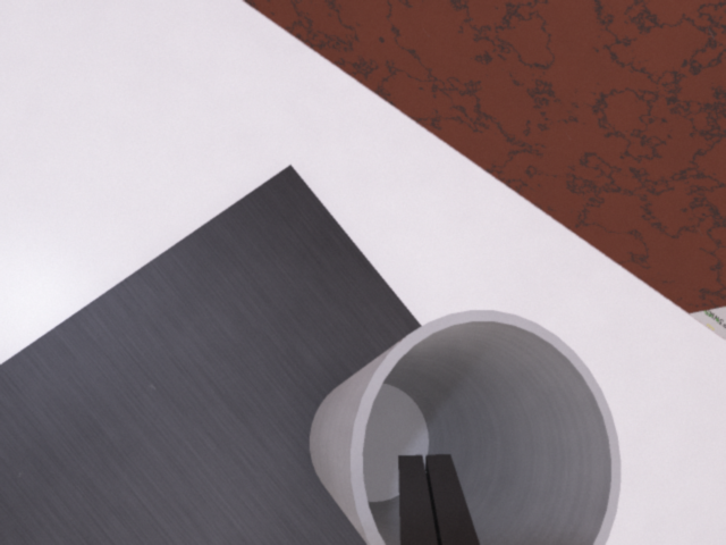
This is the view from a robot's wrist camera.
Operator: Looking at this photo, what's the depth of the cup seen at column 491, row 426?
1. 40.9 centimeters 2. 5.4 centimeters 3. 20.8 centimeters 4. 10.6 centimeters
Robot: 3
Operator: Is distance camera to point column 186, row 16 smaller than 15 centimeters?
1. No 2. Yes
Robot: 1
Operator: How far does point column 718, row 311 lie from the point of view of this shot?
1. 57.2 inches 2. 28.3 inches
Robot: 1
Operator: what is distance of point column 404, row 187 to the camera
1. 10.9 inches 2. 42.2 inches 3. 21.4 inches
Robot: 1
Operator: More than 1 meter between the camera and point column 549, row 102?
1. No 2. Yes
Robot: 1
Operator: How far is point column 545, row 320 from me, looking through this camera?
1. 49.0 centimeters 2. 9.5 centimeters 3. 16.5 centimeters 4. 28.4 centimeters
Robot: 4
